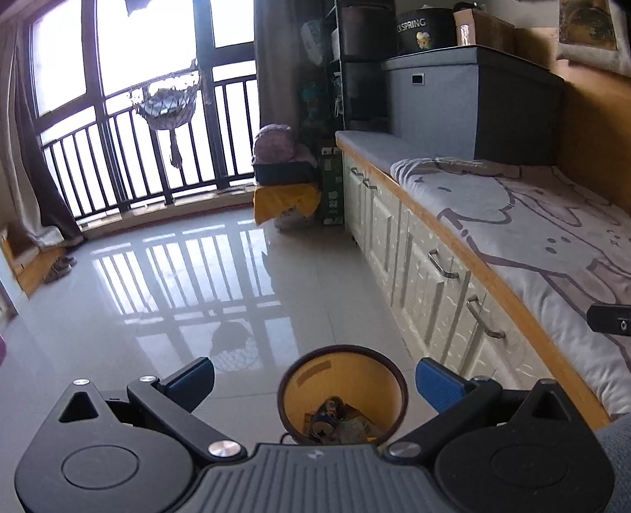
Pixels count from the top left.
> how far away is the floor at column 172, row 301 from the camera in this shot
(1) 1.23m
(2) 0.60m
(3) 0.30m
(1)
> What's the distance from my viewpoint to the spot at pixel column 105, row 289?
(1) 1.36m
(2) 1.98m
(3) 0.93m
(1)
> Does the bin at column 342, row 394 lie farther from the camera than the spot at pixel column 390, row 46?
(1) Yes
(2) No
(2)
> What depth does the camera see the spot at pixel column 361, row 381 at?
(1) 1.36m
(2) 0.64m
(2)
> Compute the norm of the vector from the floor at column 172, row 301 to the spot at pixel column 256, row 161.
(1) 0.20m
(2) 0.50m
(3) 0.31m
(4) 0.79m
(4)
